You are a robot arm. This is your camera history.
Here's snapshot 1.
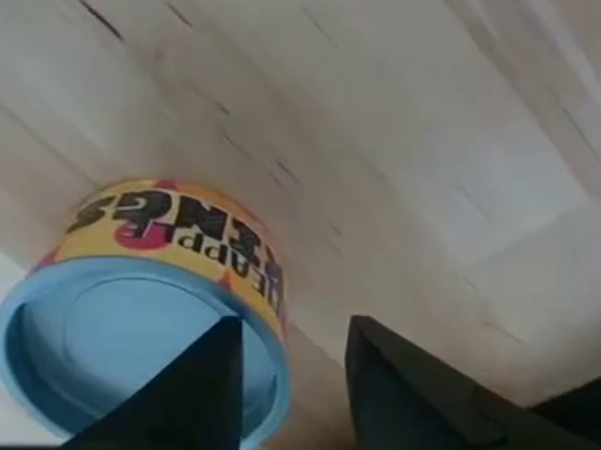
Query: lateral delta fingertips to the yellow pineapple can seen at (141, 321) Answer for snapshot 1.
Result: 3.3 cm left
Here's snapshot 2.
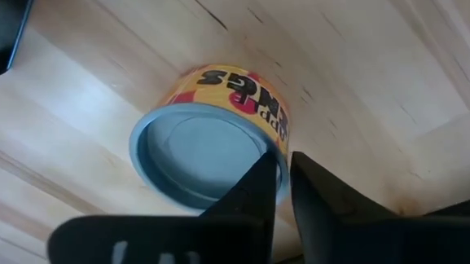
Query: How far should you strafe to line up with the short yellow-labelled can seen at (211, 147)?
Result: 3.0 cm left
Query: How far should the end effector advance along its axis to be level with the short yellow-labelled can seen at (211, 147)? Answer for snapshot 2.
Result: roughly 0.7 cm
